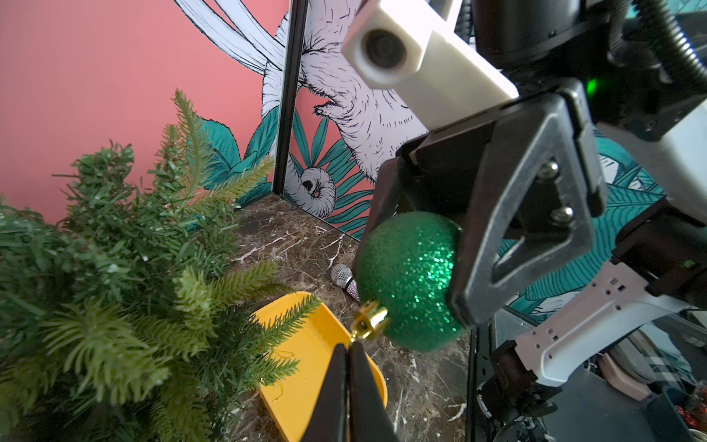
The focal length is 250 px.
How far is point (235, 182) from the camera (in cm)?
21.1
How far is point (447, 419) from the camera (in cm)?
44.5
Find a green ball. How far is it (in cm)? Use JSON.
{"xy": [406, 260], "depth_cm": 9.1}
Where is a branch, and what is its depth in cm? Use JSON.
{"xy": [214, 28], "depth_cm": 53.6}
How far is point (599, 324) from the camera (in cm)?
31.2
